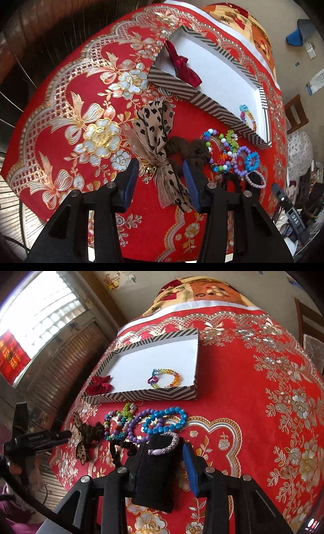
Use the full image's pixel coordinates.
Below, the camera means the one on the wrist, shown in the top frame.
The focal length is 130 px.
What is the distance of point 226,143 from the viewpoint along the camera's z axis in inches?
8.07

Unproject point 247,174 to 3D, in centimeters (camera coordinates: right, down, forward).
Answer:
(18.4, 9.2, 21.1)

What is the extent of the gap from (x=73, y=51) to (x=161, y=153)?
0.856ft

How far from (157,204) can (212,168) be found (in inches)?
4.09

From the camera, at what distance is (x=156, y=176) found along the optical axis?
0.159 metres

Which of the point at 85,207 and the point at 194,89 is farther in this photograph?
the point at 194,89

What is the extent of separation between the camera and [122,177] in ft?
0.281

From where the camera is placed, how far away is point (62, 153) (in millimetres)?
127

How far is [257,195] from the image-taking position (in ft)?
0.592

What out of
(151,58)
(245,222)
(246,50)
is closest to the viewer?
(245,222)

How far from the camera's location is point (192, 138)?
0.638 feet

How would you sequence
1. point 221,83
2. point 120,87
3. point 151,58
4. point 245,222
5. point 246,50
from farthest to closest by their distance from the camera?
point 246,50 → point 221,83 → point 151,58 → point 120,87 → point 245,222

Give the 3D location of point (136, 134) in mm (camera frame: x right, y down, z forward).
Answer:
(-33, 4, 157)

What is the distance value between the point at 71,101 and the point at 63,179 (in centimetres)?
11.2

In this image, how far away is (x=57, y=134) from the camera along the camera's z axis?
12.9 cm

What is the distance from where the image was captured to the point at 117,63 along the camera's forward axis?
7.40 inches

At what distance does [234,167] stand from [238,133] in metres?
0.077

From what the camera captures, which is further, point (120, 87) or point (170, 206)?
point (120, 87)

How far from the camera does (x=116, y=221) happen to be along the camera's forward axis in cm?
12.6

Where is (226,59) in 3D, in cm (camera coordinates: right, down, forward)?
(19.4, -21.4, 29.4)

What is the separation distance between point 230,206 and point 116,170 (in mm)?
133

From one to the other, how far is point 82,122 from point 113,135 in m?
0.050

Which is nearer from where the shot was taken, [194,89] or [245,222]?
[245,222]
